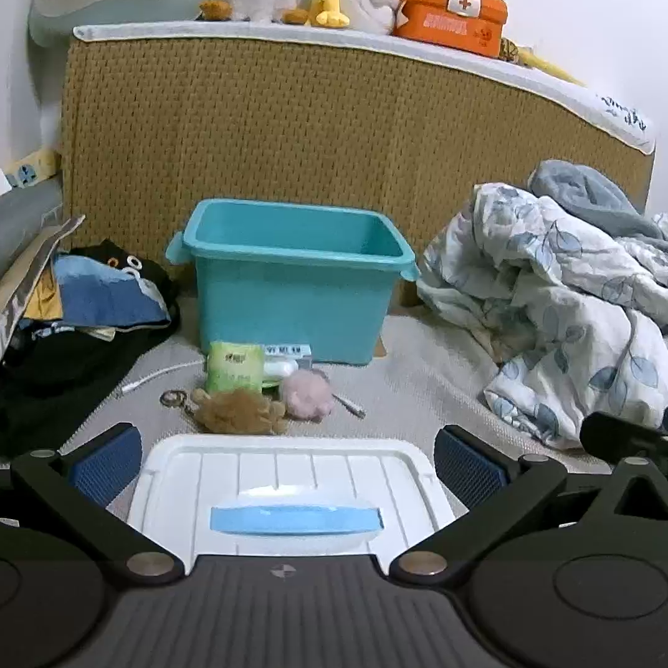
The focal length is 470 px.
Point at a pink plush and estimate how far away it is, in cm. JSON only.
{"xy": [309, 393], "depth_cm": 47.1}
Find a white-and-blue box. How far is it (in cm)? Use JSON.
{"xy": [290, 356], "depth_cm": 54.0}
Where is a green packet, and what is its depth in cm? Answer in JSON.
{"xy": [234, 365], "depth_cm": 45.8}
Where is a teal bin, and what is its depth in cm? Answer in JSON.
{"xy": [293, 278], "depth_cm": 51.2}
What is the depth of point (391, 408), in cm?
51.1
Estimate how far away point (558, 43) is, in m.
0.783
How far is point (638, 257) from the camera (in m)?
0.445
